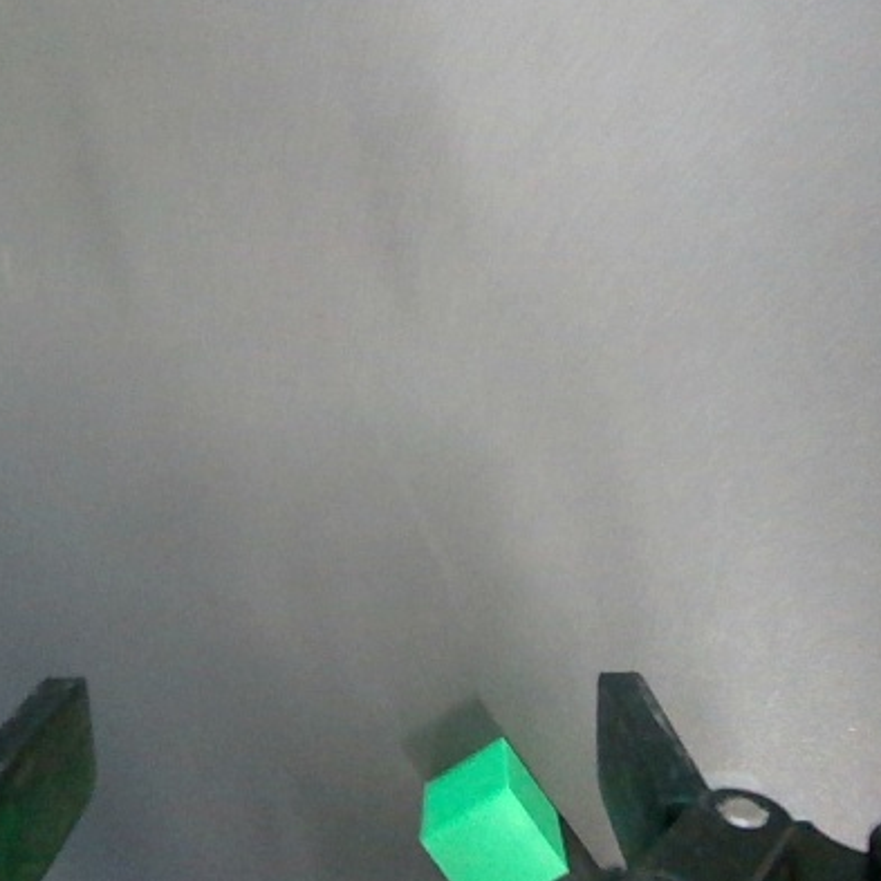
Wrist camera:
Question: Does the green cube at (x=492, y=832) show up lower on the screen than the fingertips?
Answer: yes

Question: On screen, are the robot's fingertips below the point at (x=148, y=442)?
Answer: yes

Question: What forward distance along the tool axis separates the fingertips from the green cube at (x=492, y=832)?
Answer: approx. 8.6 centimetres

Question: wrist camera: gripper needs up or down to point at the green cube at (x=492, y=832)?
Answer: down

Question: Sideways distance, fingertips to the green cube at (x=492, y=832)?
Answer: right by 3.7 centimetres

